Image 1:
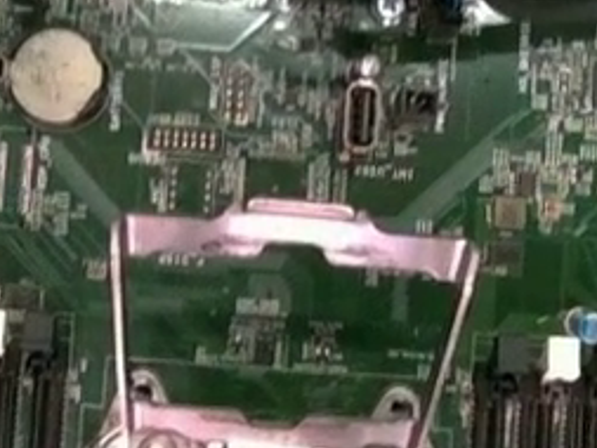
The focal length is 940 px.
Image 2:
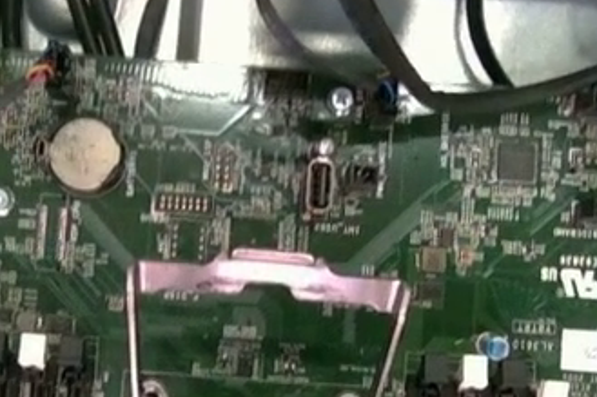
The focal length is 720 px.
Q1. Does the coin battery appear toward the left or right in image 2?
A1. Left.

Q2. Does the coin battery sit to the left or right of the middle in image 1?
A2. Left.

